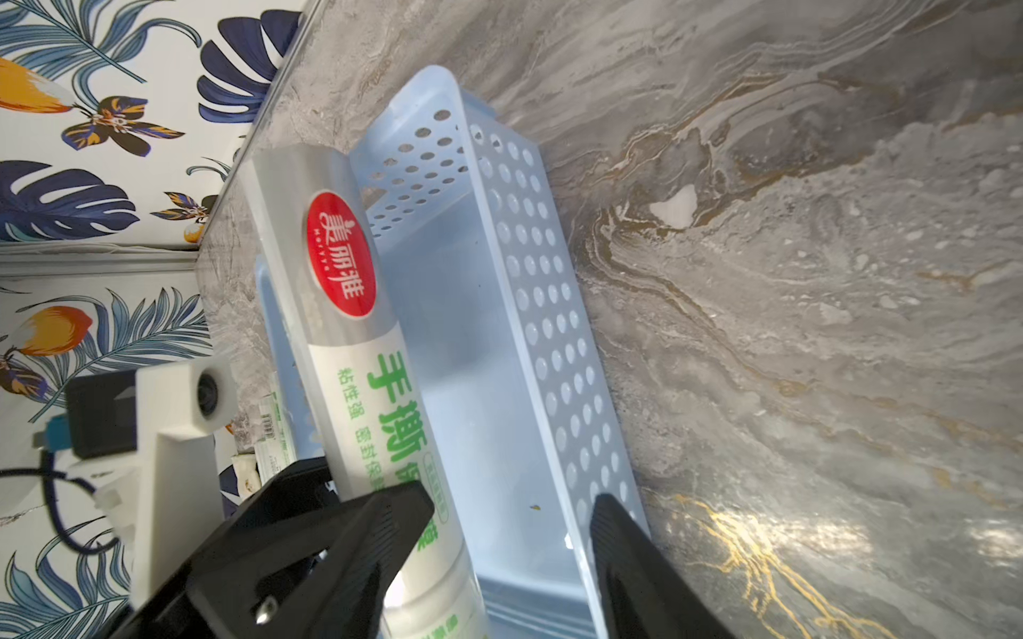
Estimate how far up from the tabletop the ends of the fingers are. The drop is 13.1 cm.
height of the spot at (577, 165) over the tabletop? Its height is 0.0 cm.
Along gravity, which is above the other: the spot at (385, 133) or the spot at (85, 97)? It's the spot at (85, 97).
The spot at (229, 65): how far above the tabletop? Its height is 2.6 cm.
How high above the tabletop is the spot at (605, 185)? Its height is 0.0 cm.
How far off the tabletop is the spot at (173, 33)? It's 7.9 cm up.
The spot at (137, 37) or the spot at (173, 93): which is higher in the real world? The spot at (137, 37) is higher.
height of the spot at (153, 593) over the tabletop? It's 18.3 cm up.
